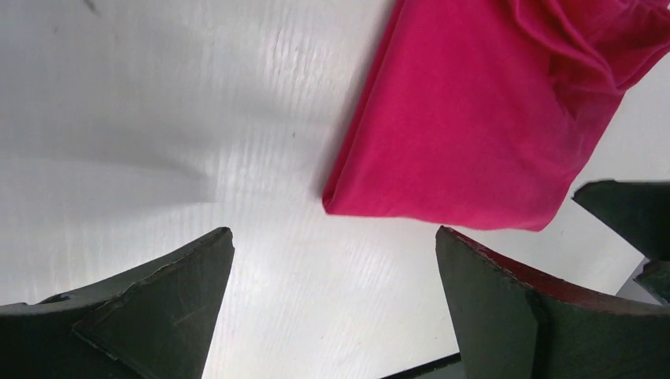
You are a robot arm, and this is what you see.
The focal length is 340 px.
- the point at <360, 249> range from camera: 23.9 centimeters
- proximity winner the point at <440, 328> vs the point at <246, 79>: The point at <246, 79>
- Euclidean the point at <149, 201>–the point at <441, 197>: 16.5 centimeters
- measured depth of the point at <236, 349>: 22.8 centimeters
- the point at <441, 197> depth estimate: 22.2 centimeters
- spatial distance the point at <246, 79> to the point at <360, 249>: 13.8 centimeters
